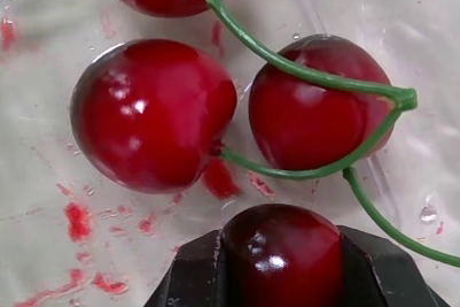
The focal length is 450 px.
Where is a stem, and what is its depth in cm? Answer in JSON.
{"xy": [405, 97], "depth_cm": 8.3}
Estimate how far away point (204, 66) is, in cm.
8.9
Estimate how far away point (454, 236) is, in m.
0.116
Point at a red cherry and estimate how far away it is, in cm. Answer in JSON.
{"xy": [153, 107], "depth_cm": 8.3}
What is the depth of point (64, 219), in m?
0.116
